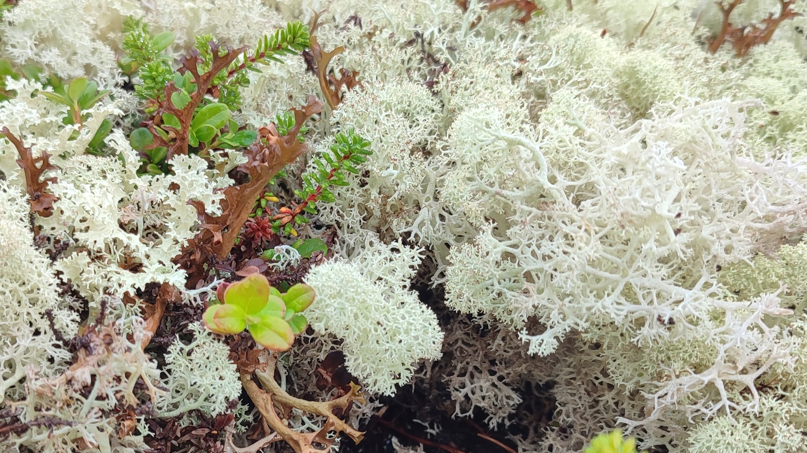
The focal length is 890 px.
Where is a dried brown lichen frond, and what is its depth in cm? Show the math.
Pixel: (250, 188)
Edges: (189, 269), (315, 96)
Apparent span = √((315 - 189)² + (269 - 96)²) = 214 px
Real span ≈ 3.9 cm
Depth = focal length · real span / apparent span = 890 · 3.9 / 214 = 16.2 cm
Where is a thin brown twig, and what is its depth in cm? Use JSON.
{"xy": [450, 449], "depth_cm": 19.5}
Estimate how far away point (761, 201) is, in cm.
15.9
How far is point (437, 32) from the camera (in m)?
0.202
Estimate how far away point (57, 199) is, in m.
0.158
